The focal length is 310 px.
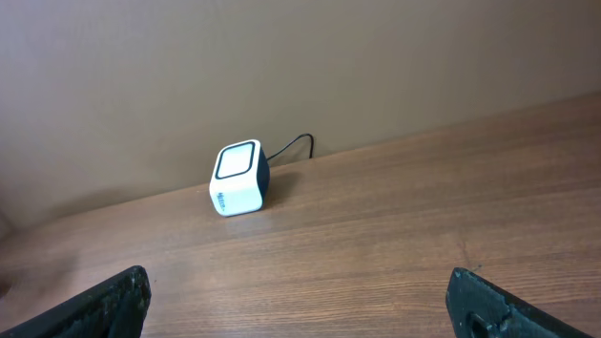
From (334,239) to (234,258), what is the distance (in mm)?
143

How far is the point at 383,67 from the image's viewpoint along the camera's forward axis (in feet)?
1.811

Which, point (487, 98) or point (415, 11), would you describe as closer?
point (415, 11)

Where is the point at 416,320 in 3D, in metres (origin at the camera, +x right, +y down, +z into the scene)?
(0.101, 0.132, 0.270)

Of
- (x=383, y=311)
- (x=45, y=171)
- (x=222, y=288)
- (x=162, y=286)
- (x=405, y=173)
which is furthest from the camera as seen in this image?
(x=45, y=171)

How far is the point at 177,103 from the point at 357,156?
383mm

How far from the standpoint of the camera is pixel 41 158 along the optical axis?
759 millimetres

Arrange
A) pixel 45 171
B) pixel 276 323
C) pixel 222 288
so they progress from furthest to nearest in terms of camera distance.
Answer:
pixel 45 171
pixel 222 288
pixel 276 323

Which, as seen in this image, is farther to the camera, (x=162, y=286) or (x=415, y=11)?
(x=415, y=11)

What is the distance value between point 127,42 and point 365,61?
458 millimetres

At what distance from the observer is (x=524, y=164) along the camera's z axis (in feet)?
1.349

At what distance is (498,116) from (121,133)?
774 mm

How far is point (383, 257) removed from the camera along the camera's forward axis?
346 millimetres

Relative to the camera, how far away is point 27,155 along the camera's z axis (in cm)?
76.1

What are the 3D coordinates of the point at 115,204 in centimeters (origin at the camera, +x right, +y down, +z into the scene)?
(-47.1, 9.1, 78.3)

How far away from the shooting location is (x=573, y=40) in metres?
0.493

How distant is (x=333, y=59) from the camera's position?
55.8cm

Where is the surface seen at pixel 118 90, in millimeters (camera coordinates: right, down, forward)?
(-383, -166, 645)

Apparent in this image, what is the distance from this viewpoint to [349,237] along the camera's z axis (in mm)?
393

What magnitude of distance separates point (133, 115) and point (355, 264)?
22.77 inches

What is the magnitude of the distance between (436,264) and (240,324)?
0.697 ft

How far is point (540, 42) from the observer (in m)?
0.499

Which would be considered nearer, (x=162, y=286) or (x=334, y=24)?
(x=162, y=286)
